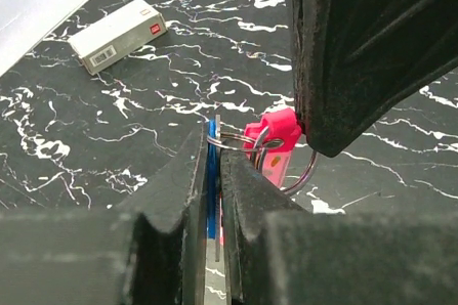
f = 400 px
Input: how far left or right do the fingers have to go to be in line with the pink key seen at 271,141
Measure in cm.
Output: 1.9 cm right
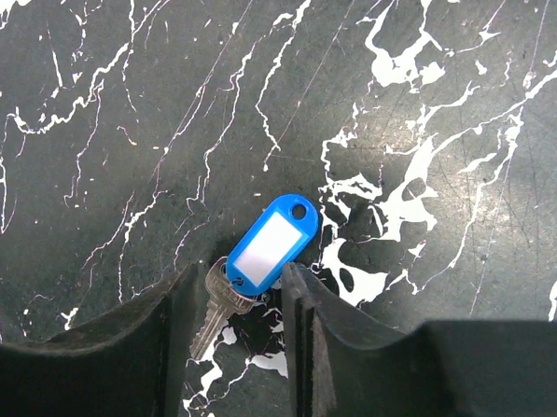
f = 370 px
Input: how far left or right do the fingers have to go to be in line with the white label seen at 270,244
Measure in cm.
Output: 1.3 cm right
